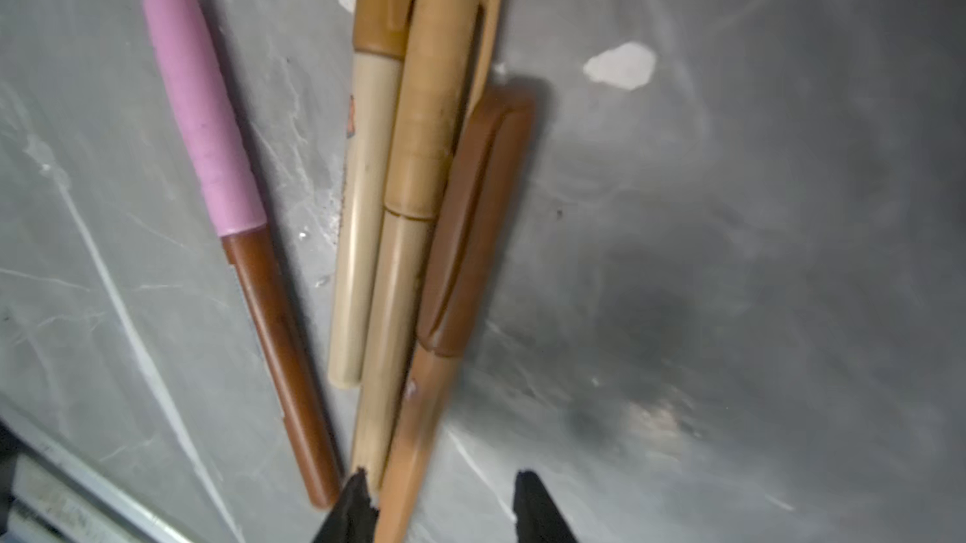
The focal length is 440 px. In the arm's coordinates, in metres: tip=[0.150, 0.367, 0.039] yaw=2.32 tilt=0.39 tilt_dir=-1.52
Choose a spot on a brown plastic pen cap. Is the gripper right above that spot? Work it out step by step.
Brown plastic pen cap: at (487, 157)
Going straight down, the gripper lands at: (464, 421)
Gap right in the image ≈ 0.008 m
Gap up in the image ≈ 0.068 m
Image right, in the arm's axes = (cos(yaw), sin(yaw)) = (cos(2.32), sin(2.32)) = (-0.681, 0.732)
Image up, in the arm's axes = (-sin(yaw), cos(yaw)) = (-0.732, -0.681)
Move = gap right · image right + gap up · image up = 0.008 · (-0.681, 0.732) + 0.068 · (-0.732, -0.681) = (-0.055, -0.040) m
Target = tip + move = (0.150, 0.367) + (-0.055, -0.040) = (0.095, 0.327) m
Length of the move = √((-0.055)² + (-0.040)²) = 0.068 m
Lined up (within 0.02 m)? 0.068 ≥ 0.02, so no
